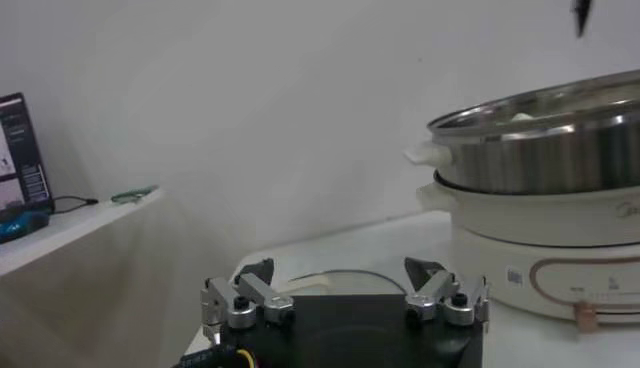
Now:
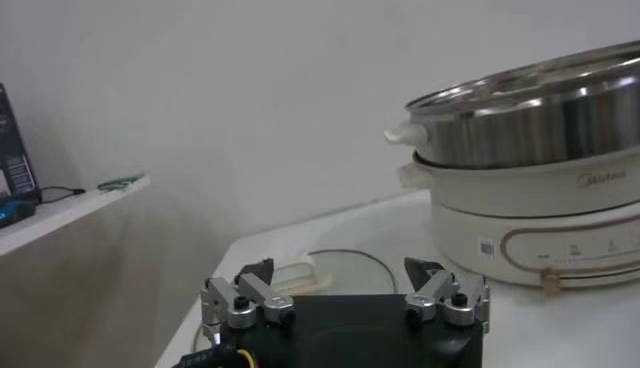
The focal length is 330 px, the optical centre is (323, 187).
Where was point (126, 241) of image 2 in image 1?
[136, 253]
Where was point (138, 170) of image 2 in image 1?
[151, 182]
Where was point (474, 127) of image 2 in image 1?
[501, 151]
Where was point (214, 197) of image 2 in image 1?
[226, 211]
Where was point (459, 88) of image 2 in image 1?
[482, 107]
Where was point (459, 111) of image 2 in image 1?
[485, 134]
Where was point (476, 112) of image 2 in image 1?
[503, 136]
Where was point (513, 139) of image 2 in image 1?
[545, 165]
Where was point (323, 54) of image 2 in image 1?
[340, 70]
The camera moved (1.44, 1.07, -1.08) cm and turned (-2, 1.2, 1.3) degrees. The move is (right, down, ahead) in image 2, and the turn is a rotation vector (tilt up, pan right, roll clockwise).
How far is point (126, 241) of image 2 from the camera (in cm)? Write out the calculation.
In image 1: (136, 253)
Lens distortion: small
Corrected for the turn = (136, 253) rotated by (2, -1.2, -1.3) degrees = (129, 246)
Disparity in y = 246 - 241 = 5 px, too small to triangulate
Depth ≈ 80.2 cm
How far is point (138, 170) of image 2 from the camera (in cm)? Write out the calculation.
In image 1: (151, 182)
Lens distortion: small
Corrected for the turn = (151, 182) rotated by (2, -1.2, -1.3) degrees = (142, 174)
Disparity in x = 142 - 138 = 4 px, too small to triangulate
Depth ≈ 75.5 cm
